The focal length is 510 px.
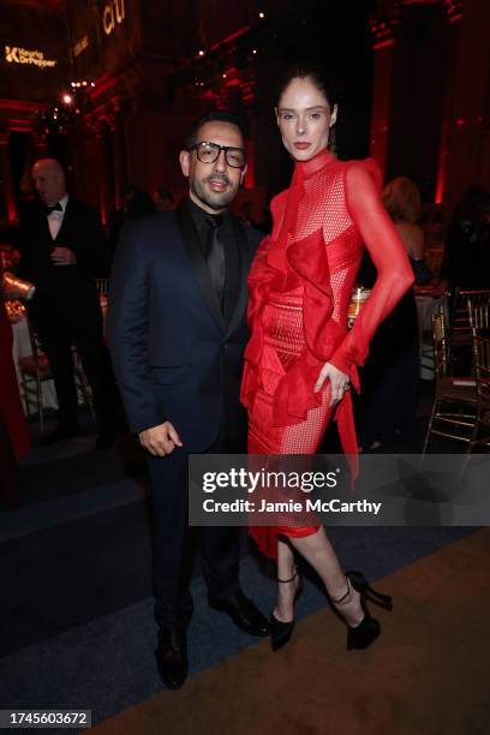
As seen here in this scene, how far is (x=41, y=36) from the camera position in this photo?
57.3 ft

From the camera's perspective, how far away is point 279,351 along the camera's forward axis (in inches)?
64.6

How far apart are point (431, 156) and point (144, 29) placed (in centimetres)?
795

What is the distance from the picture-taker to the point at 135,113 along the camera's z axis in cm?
1419

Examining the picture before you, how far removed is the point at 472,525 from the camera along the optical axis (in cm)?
283

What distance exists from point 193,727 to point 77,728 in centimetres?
40

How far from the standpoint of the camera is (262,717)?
67.6 inches

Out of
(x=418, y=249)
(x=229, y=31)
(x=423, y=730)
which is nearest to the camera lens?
(x=423, y=730)

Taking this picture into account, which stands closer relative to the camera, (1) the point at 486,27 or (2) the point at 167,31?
(1) the point at 486,27

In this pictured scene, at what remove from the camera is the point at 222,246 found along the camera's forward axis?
1.70 meters

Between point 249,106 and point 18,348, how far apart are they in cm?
1096

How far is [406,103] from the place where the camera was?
10.1 m

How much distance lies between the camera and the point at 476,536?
8.95ft

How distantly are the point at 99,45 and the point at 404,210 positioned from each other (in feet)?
50.2

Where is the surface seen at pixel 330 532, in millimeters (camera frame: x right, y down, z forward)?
(471, 906, 2785)

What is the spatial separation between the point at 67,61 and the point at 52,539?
20194mm

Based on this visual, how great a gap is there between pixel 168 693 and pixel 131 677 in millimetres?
166

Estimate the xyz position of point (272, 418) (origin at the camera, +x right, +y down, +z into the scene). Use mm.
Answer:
(89, 169, 1677)

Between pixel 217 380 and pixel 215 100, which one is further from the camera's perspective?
pixel 215 100

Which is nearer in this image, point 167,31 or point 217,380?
point 217,380

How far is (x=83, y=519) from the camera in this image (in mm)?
2965

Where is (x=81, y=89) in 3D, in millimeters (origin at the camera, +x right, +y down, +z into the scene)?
(-4965, -8420, 15367)

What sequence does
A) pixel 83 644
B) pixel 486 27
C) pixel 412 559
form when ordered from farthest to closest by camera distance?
pixel 486 27, pixel 412 559, pixel 83 644
